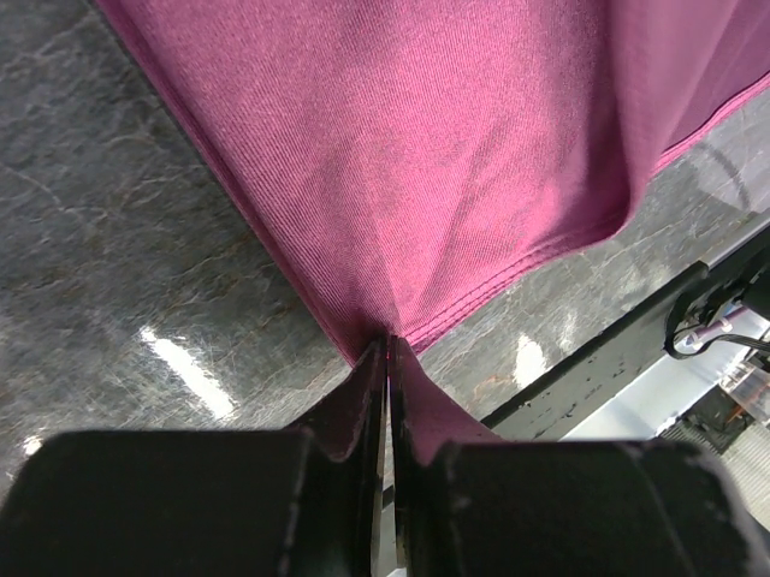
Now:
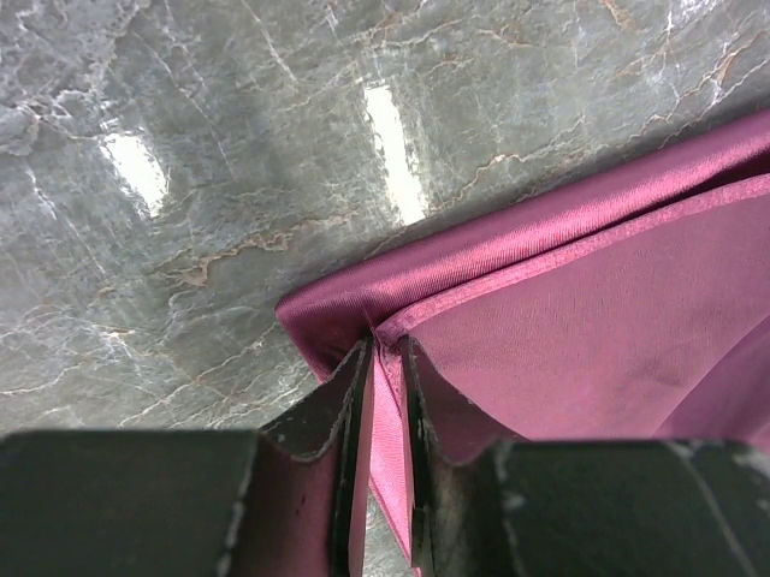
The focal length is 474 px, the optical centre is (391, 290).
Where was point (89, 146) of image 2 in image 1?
out of view
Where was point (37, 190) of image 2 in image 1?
out of view
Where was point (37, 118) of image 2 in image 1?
out of view
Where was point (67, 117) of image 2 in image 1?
out of view
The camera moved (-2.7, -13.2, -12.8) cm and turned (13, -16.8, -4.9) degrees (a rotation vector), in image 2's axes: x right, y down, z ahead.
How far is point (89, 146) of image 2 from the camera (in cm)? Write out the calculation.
In image 1: out of view, so can't triangulate
Depth by eye: about 10.5 cm
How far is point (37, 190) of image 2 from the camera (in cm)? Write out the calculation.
In image 1: out of view, so can't triangulate
Depth by eye: about 10.6 cm
